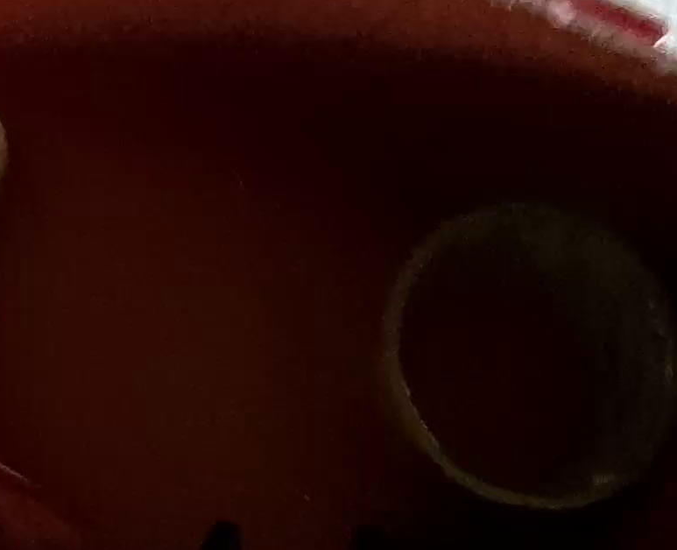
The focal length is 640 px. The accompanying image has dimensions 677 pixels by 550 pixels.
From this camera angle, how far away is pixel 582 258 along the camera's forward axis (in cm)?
17.8

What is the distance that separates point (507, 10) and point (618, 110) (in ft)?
0.109

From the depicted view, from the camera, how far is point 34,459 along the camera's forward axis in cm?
20.3

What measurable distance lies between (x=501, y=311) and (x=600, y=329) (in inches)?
1.20

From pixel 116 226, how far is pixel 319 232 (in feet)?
0.245

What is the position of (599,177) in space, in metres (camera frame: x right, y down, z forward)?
(0.065, -0.026, 0.155)

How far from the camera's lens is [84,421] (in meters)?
0.208

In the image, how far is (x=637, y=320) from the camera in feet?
0.565

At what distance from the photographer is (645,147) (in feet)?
0.444

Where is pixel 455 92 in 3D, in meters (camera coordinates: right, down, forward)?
(0.028, -0.044, 0.152)

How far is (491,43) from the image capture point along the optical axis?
0.130 metres

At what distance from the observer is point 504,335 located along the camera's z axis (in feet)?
0.630

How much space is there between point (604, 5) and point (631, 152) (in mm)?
40

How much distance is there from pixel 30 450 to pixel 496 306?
163 mm

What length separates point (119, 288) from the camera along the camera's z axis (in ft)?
0.732

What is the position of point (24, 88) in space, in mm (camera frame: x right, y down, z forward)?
(-124, -79, 237)

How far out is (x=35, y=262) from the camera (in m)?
0.229

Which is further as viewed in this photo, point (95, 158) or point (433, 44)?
point (95, 158)

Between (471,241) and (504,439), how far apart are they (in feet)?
0.191

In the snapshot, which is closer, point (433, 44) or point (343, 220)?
point (433, 44)
